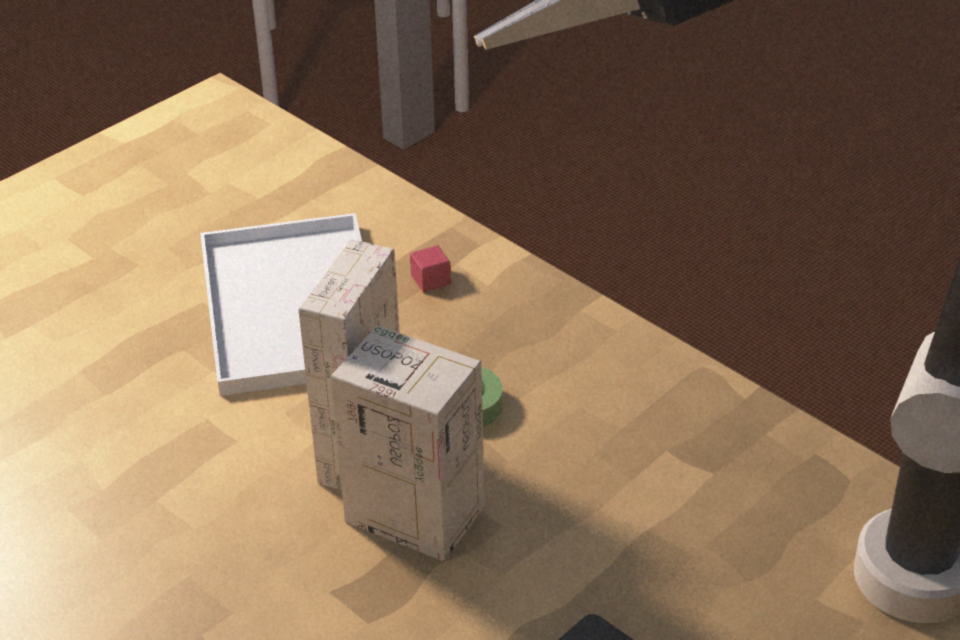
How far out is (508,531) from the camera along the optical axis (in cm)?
131.6

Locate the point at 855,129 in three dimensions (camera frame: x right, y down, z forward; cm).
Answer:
(74.0, -37.6, 334.2)

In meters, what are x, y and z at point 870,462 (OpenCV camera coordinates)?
(0.315, 0.115, 1.367)

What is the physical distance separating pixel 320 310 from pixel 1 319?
424 millimetres

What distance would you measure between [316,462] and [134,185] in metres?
0.468

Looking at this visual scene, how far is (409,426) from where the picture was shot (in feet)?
3.990

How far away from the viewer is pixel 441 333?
1.498 m

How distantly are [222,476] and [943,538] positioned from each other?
22.12 inches

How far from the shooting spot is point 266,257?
1.581 m

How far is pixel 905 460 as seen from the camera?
1.187m

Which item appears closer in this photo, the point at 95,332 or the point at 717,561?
the point at 717,561

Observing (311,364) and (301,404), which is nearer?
(311,364)

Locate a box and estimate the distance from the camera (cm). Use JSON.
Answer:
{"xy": [410, 441], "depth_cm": 122.6}

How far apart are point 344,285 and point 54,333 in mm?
374

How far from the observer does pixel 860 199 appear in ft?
10.380

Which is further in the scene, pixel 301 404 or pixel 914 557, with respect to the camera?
pixel 301 404

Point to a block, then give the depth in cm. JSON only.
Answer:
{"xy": [430, 268], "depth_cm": 152.7}

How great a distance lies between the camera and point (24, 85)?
3.517m

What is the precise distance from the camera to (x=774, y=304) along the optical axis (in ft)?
9.624
